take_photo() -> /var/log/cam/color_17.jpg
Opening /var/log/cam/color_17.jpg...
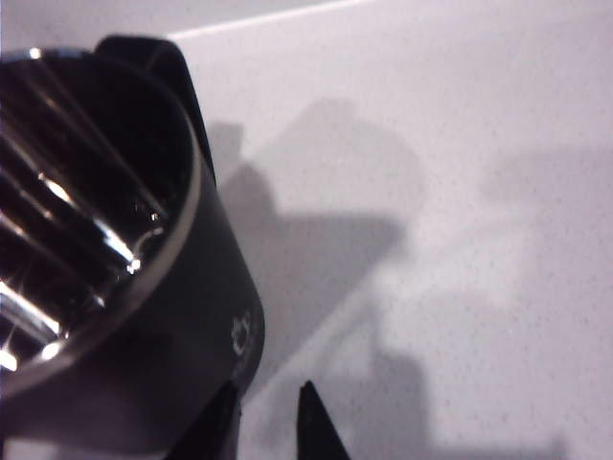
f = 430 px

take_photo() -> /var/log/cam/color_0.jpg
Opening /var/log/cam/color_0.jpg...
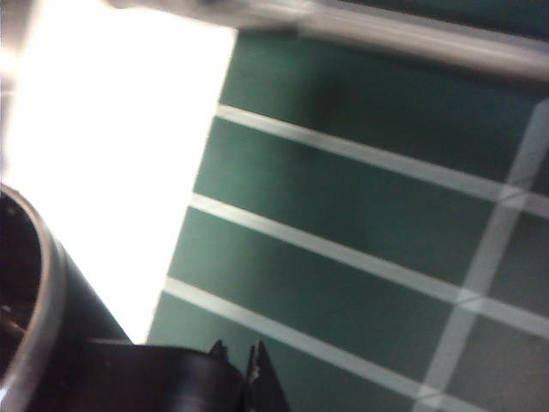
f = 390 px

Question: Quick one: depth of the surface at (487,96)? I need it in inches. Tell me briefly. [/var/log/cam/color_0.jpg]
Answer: The surface at (487,96) sits about 10.7 inches away.

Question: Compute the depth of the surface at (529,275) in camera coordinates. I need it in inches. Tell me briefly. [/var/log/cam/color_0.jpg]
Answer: About 11.0 inches.

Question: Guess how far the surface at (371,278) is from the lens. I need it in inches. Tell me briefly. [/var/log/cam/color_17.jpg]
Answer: 7.5 inches from the camera.

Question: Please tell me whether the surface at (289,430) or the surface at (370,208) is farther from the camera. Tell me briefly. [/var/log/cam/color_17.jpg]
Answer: It's the surface at (370,208).

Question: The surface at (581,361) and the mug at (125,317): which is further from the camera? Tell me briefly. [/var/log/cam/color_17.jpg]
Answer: The surface at (581,361) is deeper.

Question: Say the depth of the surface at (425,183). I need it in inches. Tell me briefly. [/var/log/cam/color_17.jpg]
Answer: About 8.4 inches.

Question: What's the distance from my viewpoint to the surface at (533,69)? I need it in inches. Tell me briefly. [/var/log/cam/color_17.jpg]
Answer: Close to 9.9 inches.

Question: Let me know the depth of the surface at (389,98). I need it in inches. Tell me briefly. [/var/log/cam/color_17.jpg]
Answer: Close to 9.7 inches.

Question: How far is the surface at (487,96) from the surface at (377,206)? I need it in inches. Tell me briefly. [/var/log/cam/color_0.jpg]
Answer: I get 4.2 inches.

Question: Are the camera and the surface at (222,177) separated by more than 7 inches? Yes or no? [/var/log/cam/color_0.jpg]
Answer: yes

